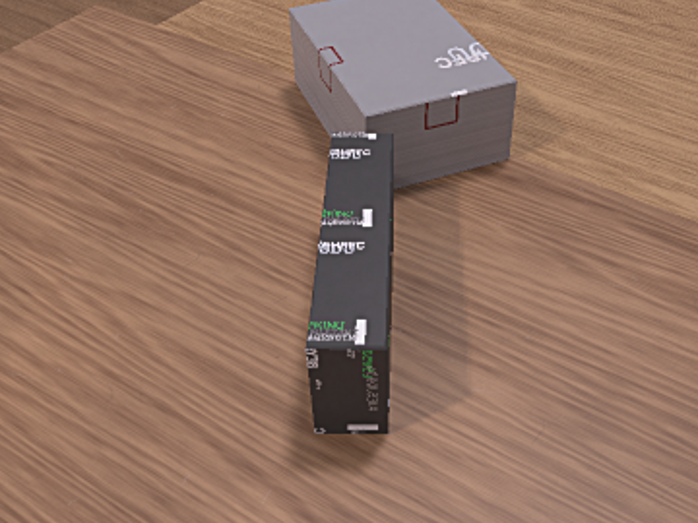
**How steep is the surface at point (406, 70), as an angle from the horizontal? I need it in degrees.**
0 deg

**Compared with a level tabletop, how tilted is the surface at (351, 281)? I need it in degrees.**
0 deg

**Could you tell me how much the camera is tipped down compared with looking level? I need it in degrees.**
43 deg

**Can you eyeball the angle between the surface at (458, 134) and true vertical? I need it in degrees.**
0 deg

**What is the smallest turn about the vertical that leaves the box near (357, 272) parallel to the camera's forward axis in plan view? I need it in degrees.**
5 deg

